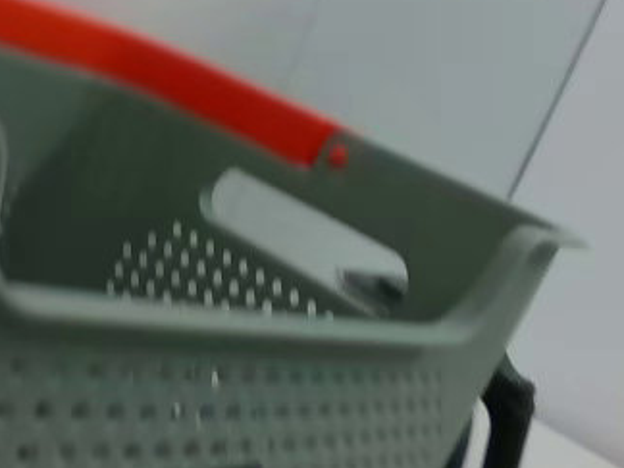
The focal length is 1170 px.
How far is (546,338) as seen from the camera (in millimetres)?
1003

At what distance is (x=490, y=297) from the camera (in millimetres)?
360

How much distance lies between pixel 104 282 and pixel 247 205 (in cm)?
19.6

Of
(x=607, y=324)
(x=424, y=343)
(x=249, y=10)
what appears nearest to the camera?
(x=424, y=343)

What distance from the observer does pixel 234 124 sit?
514 mm

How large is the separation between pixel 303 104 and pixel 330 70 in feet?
0.09

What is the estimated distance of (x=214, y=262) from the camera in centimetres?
51.4

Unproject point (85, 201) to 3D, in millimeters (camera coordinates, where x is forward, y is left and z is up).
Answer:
(532, 104, 15)

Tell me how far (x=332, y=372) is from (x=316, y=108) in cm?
42.1

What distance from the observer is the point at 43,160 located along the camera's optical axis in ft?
1.72

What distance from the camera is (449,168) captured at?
89.6 centimetres

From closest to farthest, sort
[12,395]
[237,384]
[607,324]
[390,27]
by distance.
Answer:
[12,395] < [237,384] < [390,27] < [607,324]

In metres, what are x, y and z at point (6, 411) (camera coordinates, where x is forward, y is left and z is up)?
(0.231, 0.061, -0.036)

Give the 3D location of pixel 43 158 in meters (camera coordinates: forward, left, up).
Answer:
(0.522, 0.121, 0.034)

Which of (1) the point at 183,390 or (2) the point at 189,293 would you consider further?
(2) the point at 189,293

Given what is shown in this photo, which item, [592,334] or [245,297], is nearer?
[245,297]

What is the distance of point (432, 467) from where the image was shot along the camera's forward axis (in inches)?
16.06

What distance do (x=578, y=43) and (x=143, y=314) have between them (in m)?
0.80

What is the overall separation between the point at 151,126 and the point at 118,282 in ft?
0.24

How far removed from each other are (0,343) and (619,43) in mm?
837

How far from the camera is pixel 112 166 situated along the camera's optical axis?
0.53 meters

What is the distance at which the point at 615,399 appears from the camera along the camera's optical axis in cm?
97.4

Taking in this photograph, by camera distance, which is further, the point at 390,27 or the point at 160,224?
the point at 390,27
